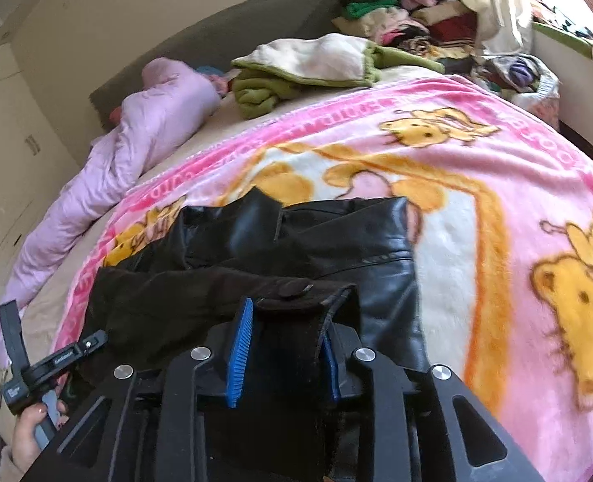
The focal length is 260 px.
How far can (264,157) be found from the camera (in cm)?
46.9

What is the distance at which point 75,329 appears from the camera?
31.2 centimetres

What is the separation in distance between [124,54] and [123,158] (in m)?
1.66

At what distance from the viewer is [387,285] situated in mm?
187

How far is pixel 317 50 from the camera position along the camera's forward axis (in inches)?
27.36

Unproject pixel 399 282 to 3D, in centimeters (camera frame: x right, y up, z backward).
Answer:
(8.0, -3.2, -18.8)

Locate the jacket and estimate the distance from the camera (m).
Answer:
(325,238), 0.227 m

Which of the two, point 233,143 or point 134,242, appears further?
point 233,143

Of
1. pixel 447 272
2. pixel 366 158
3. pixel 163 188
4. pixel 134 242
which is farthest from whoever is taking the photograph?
pixel 163 188

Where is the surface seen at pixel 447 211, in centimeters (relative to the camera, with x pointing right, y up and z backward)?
(16.7, 3.2, -25.0)

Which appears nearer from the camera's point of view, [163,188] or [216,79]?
[163,188]

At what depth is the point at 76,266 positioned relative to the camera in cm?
53.6

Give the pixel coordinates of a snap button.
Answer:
(296, 291)

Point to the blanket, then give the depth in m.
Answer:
[494, 216], 0.218 m

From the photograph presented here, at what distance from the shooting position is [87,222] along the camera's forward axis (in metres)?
0.66

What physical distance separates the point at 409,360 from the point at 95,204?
2.966ft

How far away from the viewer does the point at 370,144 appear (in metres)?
0.39

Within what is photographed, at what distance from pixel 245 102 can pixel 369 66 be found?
41.2 cm

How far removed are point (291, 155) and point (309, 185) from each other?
10.4cm

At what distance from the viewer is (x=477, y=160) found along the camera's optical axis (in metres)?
0.27
